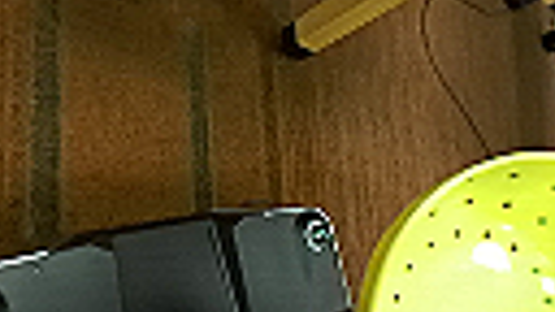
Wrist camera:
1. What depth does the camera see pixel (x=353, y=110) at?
132.0 centimetres
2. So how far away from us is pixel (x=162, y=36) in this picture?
93.8 centimetres
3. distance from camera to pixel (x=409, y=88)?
155.7 centimetres
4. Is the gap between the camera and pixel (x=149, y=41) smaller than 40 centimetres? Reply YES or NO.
NO
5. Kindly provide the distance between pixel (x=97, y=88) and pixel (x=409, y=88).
116.4 centimetres
